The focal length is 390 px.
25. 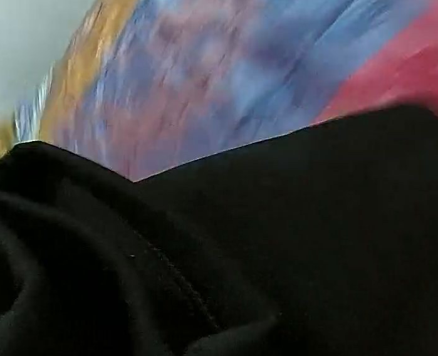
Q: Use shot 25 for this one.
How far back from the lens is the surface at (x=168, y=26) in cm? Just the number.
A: 51.7
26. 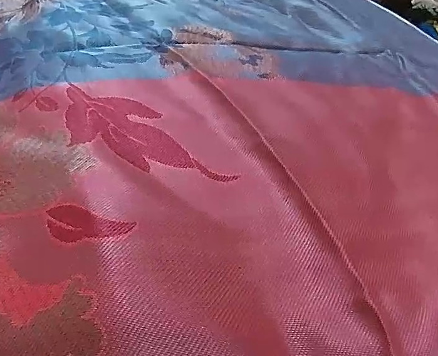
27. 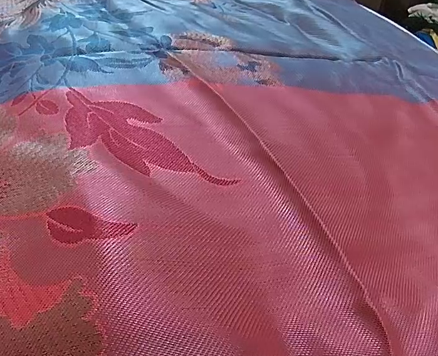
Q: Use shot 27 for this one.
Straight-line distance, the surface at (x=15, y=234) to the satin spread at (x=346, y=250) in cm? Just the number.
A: 13.0
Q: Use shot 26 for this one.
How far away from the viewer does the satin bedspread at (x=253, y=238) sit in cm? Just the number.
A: 14.5
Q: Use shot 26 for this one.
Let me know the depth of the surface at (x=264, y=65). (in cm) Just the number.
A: 27.1
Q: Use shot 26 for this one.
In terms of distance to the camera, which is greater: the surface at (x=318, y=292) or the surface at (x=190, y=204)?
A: surface at (x=190, y=204)
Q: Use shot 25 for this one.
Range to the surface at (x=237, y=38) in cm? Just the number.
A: 34.6
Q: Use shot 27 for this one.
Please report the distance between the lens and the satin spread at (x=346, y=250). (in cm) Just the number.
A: 15.1
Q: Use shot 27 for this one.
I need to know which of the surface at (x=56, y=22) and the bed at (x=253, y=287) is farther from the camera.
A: surface at (x=56, y=22)
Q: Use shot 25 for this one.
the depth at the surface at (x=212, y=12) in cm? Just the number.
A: 41.1
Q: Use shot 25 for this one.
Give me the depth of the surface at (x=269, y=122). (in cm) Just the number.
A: 26.2
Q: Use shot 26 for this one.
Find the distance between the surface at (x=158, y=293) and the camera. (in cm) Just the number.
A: 11.8
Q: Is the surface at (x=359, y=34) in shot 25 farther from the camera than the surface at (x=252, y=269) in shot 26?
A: yes
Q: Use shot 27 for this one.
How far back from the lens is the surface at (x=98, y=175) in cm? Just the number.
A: 16.1
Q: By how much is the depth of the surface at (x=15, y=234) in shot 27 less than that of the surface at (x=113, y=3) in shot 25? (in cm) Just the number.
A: 89.3
